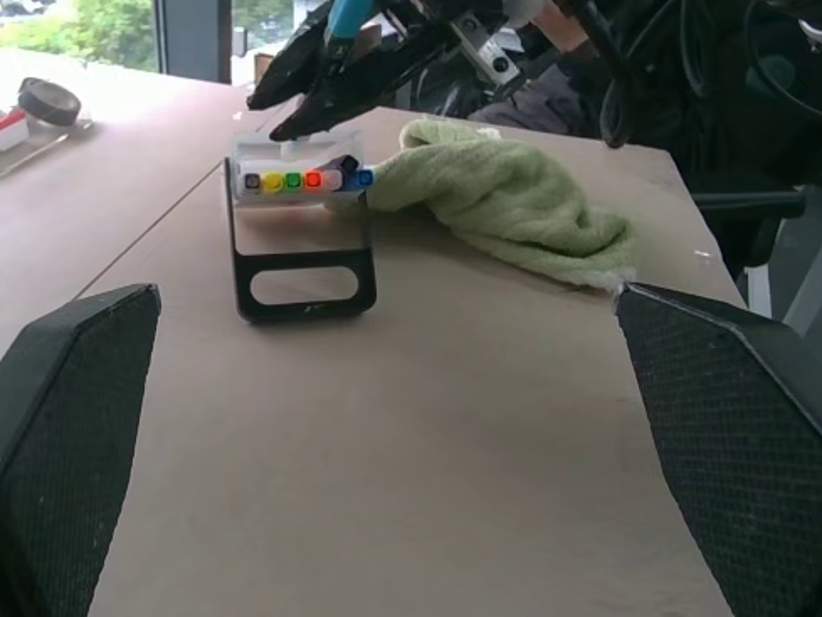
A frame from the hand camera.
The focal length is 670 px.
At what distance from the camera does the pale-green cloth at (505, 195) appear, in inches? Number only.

16.7

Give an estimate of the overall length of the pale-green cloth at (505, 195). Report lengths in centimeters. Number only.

16.2

